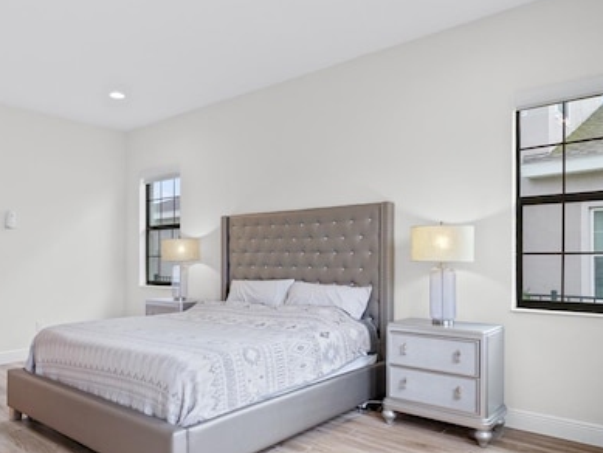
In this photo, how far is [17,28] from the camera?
346 centimetres

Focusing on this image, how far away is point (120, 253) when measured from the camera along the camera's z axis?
6.20 m

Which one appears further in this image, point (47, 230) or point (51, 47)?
point (47, 230)

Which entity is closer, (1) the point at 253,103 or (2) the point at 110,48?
(2) the point at 110,48

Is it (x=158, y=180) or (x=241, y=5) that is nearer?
(x=241, y=5)

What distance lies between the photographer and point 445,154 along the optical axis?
3.57 metres

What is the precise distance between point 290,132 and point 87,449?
3083mm

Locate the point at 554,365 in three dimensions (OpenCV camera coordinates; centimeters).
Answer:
(159, 88, 303)

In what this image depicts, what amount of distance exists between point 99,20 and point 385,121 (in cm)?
222

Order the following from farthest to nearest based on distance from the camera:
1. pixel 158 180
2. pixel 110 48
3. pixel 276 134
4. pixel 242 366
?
pixel 158 180, pixel 276 134, pixel 110 48, pixel 242 366

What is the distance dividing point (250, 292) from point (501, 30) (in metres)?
2.78

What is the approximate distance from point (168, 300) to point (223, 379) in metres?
3.13

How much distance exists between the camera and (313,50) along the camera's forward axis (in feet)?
13.0

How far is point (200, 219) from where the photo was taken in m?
5.28

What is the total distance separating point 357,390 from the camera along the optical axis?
3.31 metres

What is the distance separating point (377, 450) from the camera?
277 cm

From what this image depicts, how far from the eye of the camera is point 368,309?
3.78 meters

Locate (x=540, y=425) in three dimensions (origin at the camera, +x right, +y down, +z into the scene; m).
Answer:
(1.53, 1.29, 3.05)

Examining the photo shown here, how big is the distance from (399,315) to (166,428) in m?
2.12

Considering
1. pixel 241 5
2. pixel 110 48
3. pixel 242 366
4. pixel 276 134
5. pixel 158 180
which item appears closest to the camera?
pixel 242 366

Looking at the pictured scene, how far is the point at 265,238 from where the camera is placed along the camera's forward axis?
4.56 m

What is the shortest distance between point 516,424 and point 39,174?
17.4 ft

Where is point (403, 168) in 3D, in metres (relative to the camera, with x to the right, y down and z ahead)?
(0.78, -0.44, 3.78)
